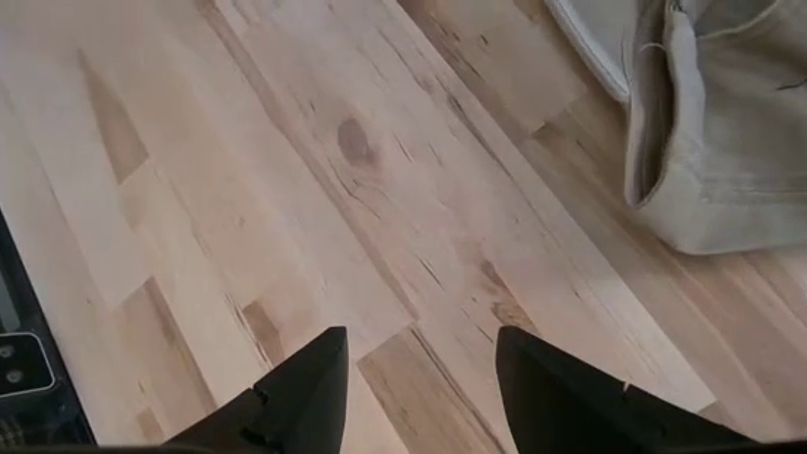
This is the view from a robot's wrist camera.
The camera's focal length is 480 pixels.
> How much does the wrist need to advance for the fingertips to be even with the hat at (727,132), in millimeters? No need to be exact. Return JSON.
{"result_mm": 109}
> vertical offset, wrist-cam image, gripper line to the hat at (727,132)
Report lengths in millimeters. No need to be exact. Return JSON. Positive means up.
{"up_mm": 38}
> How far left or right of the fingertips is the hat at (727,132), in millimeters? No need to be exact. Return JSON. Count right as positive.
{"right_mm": 134}
